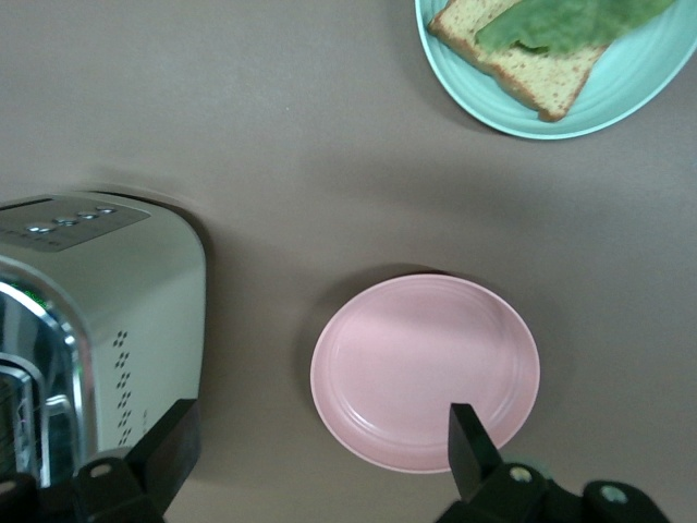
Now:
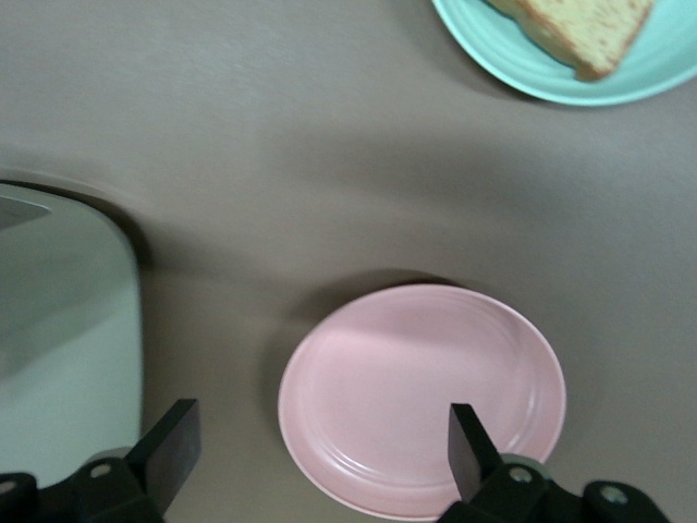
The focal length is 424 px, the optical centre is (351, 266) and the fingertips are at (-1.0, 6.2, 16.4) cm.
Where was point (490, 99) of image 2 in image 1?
[476, 134]
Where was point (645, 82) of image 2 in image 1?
[590, 122]
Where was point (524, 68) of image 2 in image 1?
[500, 111]
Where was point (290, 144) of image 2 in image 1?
[324, 166]
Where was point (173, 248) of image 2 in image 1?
[232, 246]
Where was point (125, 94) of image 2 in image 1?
[201, 128]
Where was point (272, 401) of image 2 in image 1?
[305, 371]
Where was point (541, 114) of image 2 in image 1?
[515, 145]
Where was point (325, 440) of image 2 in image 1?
[346, 405]
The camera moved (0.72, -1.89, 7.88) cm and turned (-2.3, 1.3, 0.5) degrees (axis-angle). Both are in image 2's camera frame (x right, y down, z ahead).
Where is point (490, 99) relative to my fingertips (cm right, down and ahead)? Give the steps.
In image 1: (476, 134)
Lens distortion: small
Corrected for the turn = (476, 134) rotated by (2.3, -1.3, -0.5) degrees = (466, 115)
Shift in x = 466 - 490 = -24 px
Pixels from centre = 466 - 351 = 115 px
Depth = (focal length × move right - pixels from centre × move ahead) / shift = (424 × 0.72 - 115 × 7.88) / (-24) = (305.28 - 906.2) / (-24) = -600.92 / (-24) = 25.0 cm
Right of the camera = (x - centre x) × depth / focal length = (490 - 351) × 25.0 / 424 = 8.2 cm
Down from the camera = (y - centre y) × depth / focal length = (99 - 266) × 25.0 / 424 = -9.8 cm
Offset = (right, down, depth) - fingertips = (8.2, -9.8, 25.0) - (-1.0, 6.2, 16.4) = (9.2, -16.0, 8.6) cm
If I closed now, would that point be between the fingertips? no
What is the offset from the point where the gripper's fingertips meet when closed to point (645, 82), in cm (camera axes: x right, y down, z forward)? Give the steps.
In image 1: (590, 122)
Lens distortion: small
Corrected for the turn = (590, 122) rotated by (2.3, -1.3, -0.5) degrees = (580, 103)
Shift in x = 580 - 645 = -65 px
Pixels from centre = 580 - 351 = 229 px
Depth = (focal length × move right - pixels from centre × move ahead) / shift = (424 × 0.72 - 229 × 7.88) / (-65) = (305.28 - 1804.52) / (-65) = -1499.24 / (-65) = 23.1 cm
Right of the camera ≈ 16.2 cm
Down from the camera ≈ -10.2 cm
Offset = (right, down, depth) - fingertips = (16.2, -10.2, 23.1) - (-1.0, 6.2, 16.4) = (17.2, -16.4, 6.7) cm
If I closed now, would that point be between the fingertips? no
